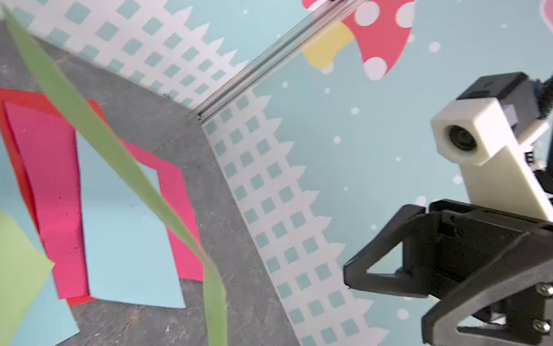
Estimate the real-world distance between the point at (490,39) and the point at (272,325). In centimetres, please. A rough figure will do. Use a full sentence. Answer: Measured point to point, the point at (490,39) and the point at (272,325) are 63 cm apart.
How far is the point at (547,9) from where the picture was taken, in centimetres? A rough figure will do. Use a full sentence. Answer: Measured from the camera, the point at (547,9) is 75 cm away.
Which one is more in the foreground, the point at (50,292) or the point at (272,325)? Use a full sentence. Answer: The nearer to the camera, of the point at (50,292) and the point at (272,325), is the point at (50,292).
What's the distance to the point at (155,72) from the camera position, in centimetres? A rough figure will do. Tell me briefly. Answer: The depth of the point at (155,72) is 72 cm.
